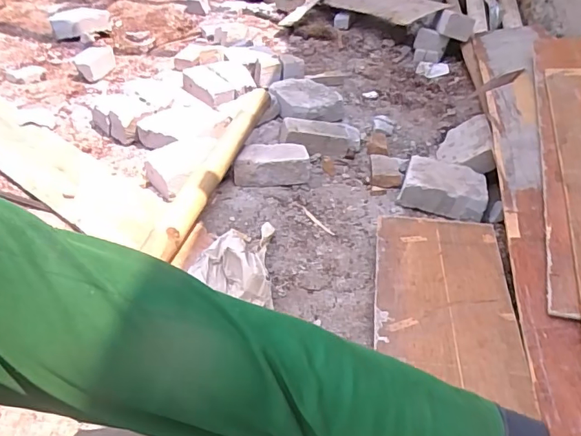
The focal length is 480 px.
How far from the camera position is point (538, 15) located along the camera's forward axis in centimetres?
229.1

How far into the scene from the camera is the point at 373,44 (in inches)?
86.10

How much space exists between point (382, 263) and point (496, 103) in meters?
0.732

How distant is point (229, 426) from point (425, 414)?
120 mm

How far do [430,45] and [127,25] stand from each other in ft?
4.518

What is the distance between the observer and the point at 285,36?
2.137 metres

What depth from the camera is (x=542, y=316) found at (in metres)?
0.869

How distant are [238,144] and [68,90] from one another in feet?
2.274

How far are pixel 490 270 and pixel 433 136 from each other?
28.57 inches

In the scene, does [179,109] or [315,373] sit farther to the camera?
[179,109]

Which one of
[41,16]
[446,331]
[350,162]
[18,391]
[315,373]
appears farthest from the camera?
[41,16]

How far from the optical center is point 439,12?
2.114 meters

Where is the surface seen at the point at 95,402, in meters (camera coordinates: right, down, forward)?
(-0.104, 0.099, 0.257)

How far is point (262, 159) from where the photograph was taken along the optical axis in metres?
1.230

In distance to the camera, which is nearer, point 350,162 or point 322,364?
point 322,364

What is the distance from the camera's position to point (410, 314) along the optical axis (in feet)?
2.914

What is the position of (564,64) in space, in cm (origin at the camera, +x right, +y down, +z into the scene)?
(85.2, -47.7, 149.0)

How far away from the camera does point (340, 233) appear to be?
1164 mm

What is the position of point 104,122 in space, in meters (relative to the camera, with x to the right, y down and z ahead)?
(-0.540, -0.277, 1.396)

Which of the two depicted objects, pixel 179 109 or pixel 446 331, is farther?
pixel 179 109

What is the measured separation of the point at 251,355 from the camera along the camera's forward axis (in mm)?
271

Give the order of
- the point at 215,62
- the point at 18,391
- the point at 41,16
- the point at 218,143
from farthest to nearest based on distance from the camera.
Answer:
1. the point at 41,16
2. the point at 215,62
3. the point at 218,143
4. the point at 18,391

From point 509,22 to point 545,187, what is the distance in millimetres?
1690
